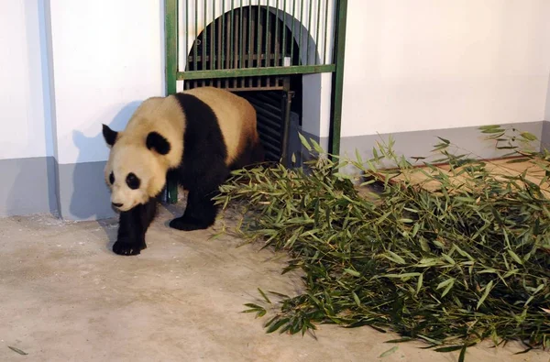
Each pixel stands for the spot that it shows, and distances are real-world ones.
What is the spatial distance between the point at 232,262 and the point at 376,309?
1082 mm

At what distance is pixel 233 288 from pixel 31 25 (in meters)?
2.23

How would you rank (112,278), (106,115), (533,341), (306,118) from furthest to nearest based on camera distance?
(306,118)
(106,115)
(112,278)
(533,341)

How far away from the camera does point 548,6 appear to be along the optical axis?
20.8ft

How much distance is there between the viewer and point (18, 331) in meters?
3.60

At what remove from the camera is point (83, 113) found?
4.98m

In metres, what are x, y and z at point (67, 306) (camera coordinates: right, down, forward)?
(-1.06, 0.64, 3.87)

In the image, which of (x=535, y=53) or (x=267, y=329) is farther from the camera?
(x=535, y=53)

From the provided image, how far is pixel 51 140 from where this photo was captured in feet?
16.9

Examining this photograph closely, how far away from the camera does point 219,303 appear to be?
3.95m

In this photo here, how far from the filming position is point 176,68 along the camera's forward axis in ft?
16.8

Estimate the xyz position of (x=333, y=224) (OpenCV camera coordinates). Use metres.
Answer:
(0.34, 0.26, 4.46)

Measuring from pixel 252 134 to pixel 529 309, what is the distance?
2531 millimetres

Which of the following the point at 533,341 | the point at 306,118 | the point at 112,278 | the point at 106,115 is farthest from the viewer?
the point at 306,118

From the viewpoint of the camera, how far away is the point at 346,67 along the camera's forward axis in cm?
575

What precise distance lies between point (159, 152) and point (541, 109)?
3.64m

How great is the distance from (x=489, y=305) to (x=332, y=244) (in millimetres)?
1015

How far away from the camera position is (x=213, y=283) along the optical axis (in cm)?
421

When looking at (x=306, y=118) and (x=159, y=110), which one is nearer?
(x=159, y=110)

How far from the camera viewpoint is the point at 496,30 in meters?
6.20

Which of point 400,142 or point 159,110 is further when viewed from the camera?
point 400,142

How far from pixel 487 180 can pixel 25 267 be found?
2.73 metres

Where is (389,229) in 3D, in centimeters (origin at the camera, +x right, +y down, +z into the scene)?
(64, 27, 423)
